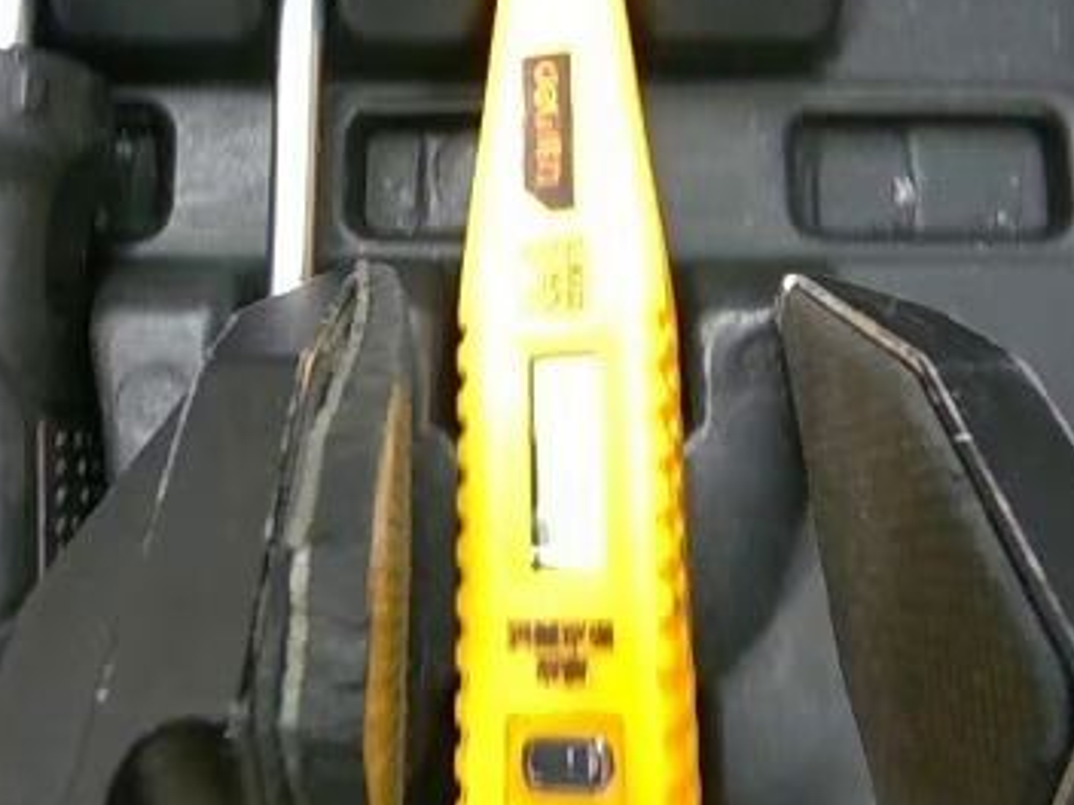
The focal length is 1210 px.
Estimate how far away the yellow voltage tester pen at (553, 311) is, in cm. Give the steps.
Real size ≈ 1.7 cm
Edge pixels: (462, 311), (672, 311)
Size in pixels = 672 - 462 = 210 px
Distance from the camera = focal length * real size / size in pixels = 1210 * 1.7 / 210 = 9.8 cm
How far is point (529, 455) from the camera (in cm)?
9.2
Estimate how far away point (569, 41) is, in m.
0.100
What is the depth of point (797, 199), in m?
0.113
